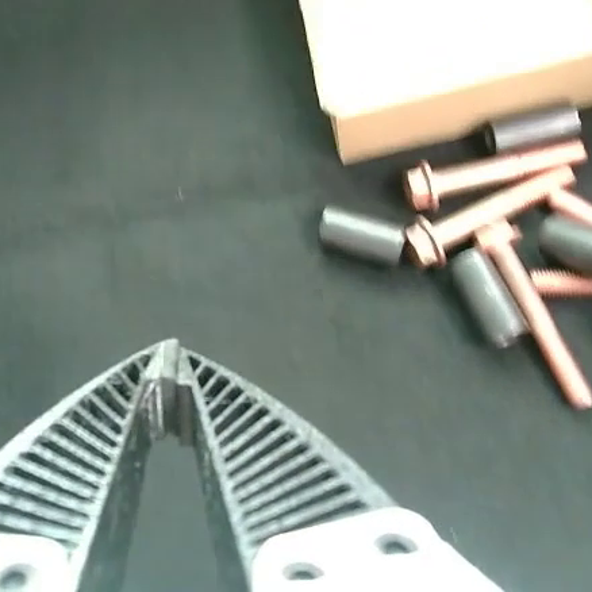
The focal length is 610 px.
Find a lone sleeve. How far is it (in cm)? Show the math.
Position in the image: (361, 235)
Edge pixels: (320, 225), (403, 248)
Size in pixels = sqrt((403 - 320)^2 + (248 - 225)^2) = 86 px
Real size ≈ 3.5 cm
Distance from the camera = focal length * real size / size in pixels = 610 * 3.5 / 86 = 24.8 cm
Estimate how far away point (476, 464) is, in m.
0.223
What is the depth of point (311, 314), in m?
0.253
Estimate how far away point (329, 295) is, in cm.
25.4
